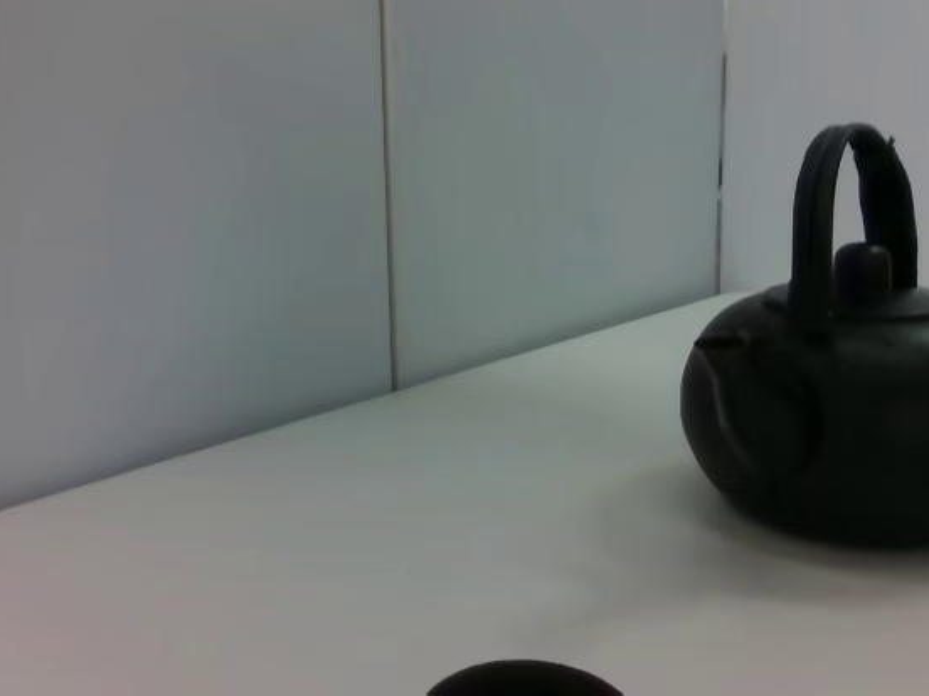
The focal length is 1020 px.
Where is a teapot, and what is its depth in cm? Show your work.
Pixel: (815, 427)
Edge pixels: (807, 147), (807, 538)
Apparent size = 538 - 147 = 391 px
True size ≈ 14.6 cm
Distance from the camera = focal length · true size / apparent size = 1020 · 14.6 / 391 = 38.1 cm
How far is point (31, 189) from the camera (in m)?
0.450
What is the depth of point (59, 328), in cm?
46.6
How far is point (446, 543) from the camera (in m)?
0.399
